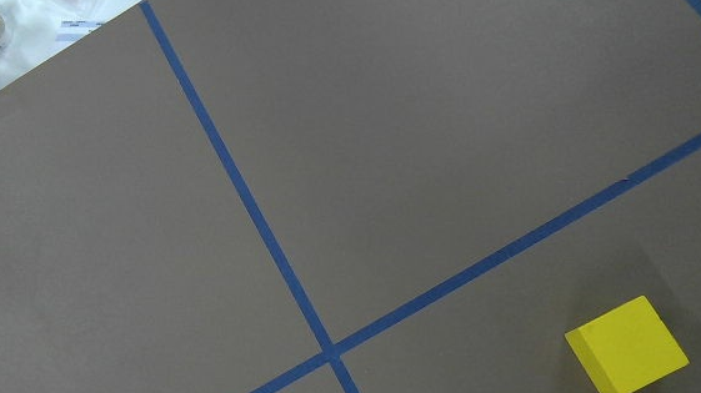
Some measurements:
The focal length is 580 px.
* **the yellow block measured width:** 59 mm
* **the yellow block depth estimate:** 382 mm
